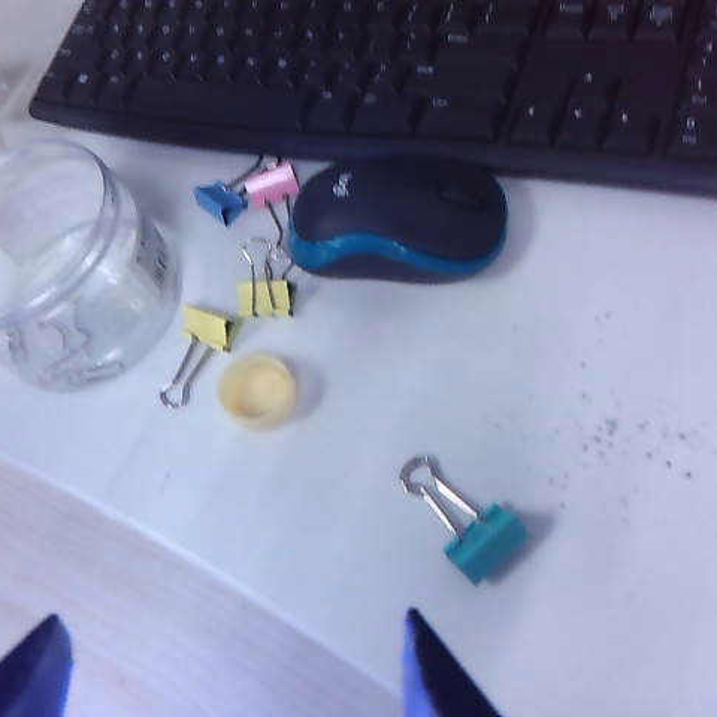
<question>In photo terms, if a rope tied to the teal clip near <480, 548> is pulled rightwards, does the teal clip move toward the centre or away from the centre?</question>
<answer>away from the centre</answer>
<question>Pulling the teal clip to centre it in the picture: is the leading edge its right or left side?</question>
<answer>left</answer>
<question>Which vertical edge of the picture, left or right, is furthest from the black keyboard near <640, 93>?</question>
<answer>left</answer>
